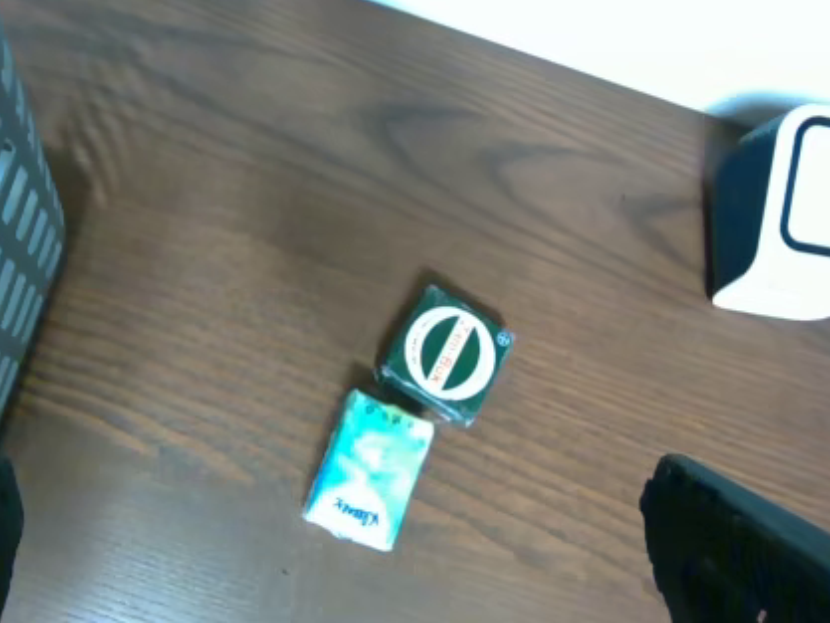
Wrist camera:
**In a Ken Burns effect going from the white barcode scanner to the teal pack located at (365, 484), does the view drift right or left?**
left

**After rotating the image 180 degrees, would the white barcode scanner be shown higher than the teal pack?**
no

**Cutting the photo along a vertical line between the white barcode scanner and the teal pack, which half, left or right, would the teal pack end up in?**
left

